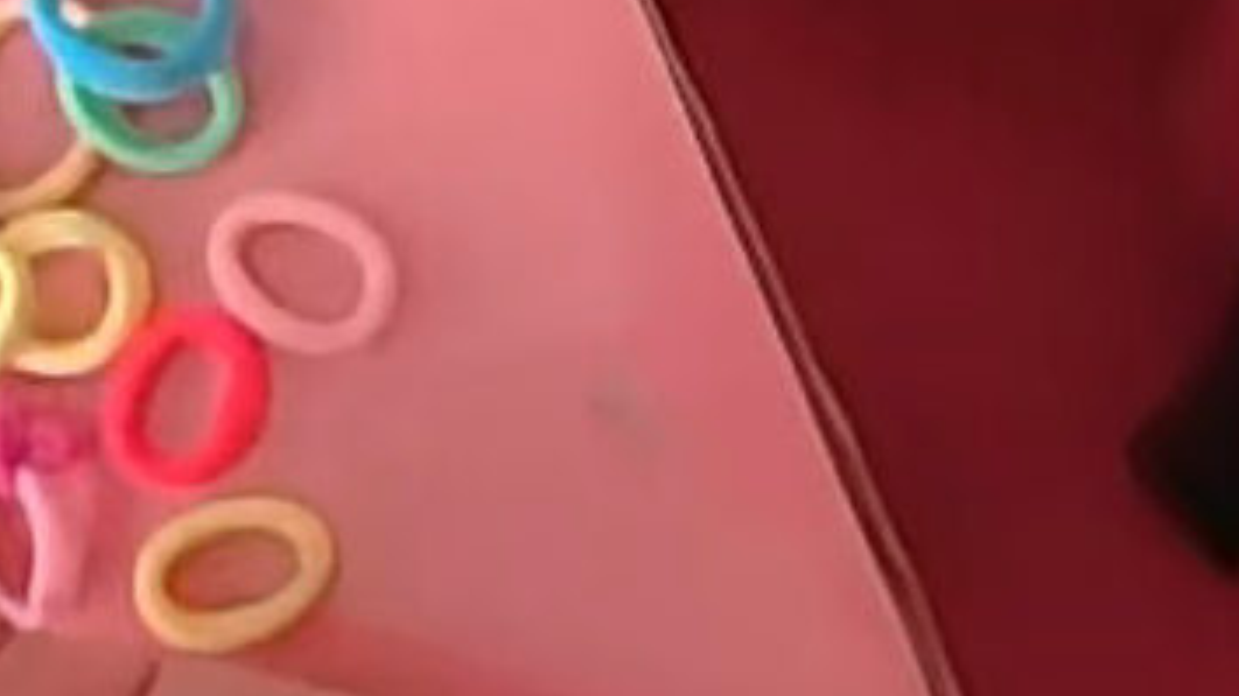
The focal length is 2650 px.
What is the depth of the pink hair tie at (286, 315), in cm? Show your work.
Edges: (206, 273), (398, 273)
Actual size ≈ 2.2 cm
Apparent size = 398 - 206 = 192 px
Depth = focal length × actual size / apparent size = 2650 × 2.2 / 192 = 30.4 cm
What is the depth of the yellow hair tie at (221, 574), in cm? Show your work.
Edges: (130, 575), (337, 574)
Actual size ≈ 2.3 cm
Apparent size = √((337 - 130)² + (575 - 574)²) = 207 px
Depth = focal length × actual size / apparent size = 2650 × 2.3 / 207 = 29.4 cm
